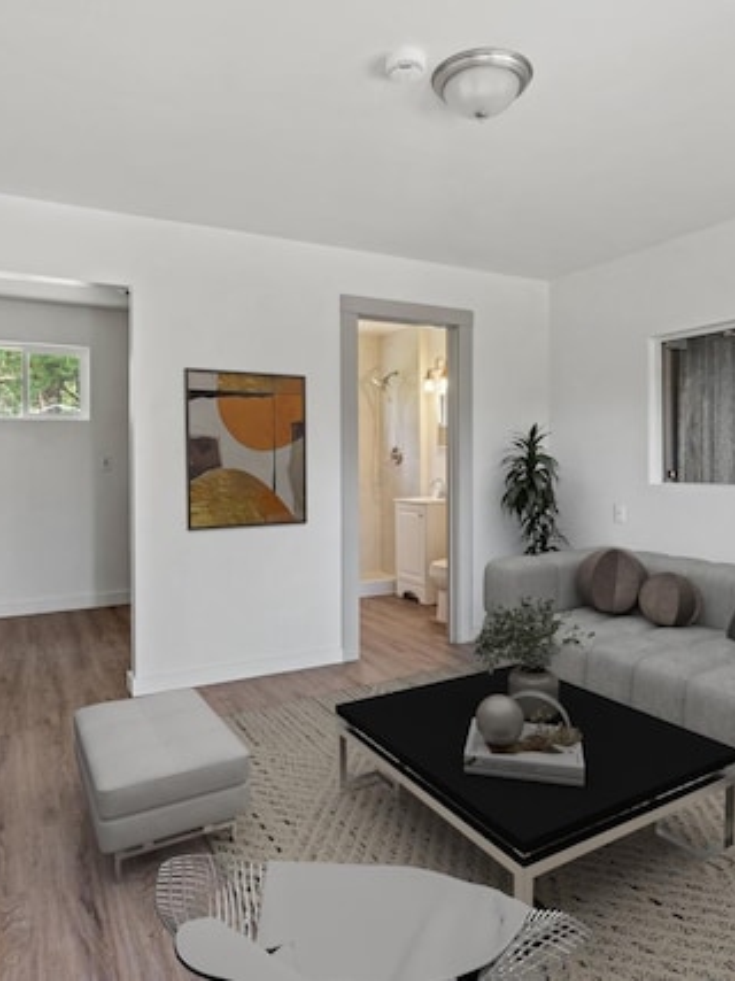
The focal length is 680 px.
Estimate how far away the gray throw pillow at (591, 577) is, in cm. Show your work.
Edge pixels: (605, 548), (595, 611)
Actual span ~ 38.9 cm
Apparent span = sqrt((605 - 595)**2 + (611 - 548)**2) = 64 px
Distance from the camera = focal length * actual span / apparent span = 680 * 38.9 / 64 = 413.3 cm
